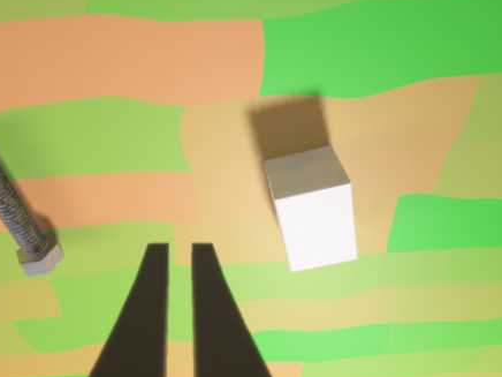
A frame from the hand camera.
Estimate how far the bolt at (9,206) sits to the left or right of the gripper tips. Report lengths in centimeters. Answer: Left 12.5 centimeters.
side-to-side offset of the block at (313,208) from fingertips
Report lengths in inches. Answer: Right 3.4 inches.
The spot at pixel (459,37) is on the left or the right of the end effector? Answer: Right.
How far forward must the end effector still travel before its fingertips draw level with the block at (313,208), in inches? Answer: 5.0 inches.
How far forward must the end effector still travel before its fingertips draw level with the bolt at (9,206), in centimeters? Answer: 15.1 centimeters.
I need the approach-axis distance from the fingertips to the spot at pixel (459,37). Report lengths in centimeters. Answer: 16.9 centimeters.
